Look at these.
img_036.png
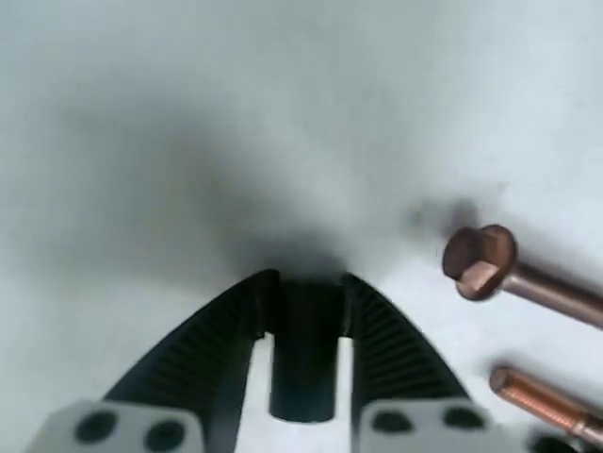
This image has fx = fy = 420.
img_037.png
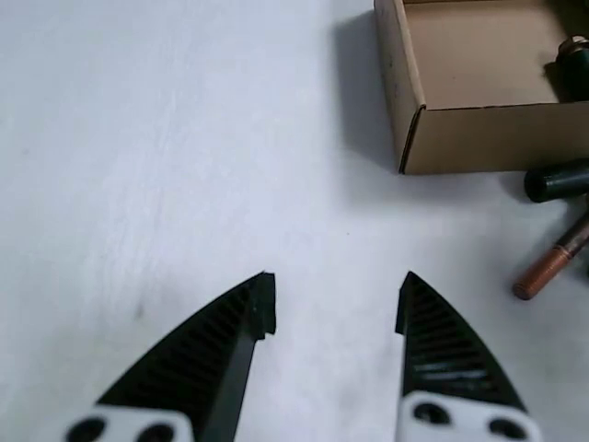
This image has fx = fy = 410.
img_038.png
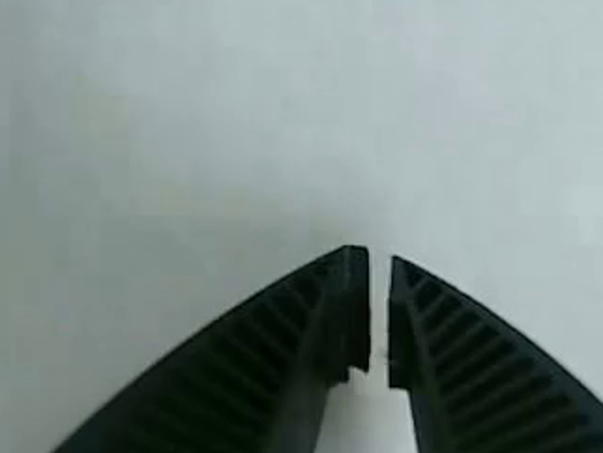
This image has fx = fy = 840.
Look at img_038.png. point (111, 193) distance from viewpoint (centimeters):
15.6
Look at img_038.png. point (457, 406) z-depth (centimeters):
9.9
